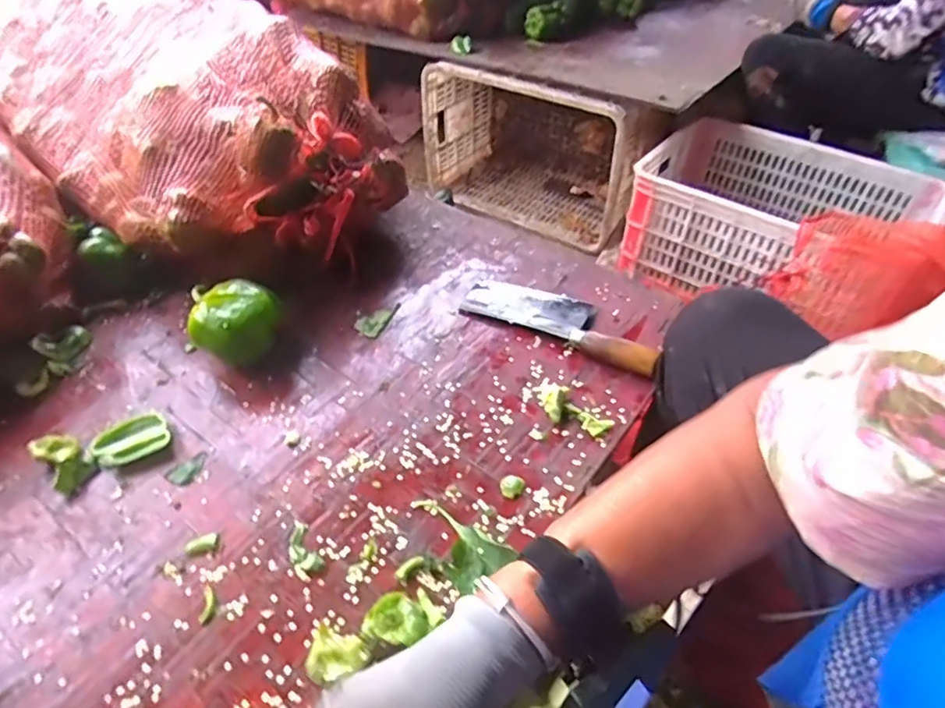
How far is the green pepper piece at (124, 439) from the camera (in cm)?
55.7
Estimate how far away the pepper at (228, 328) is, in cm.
63.3
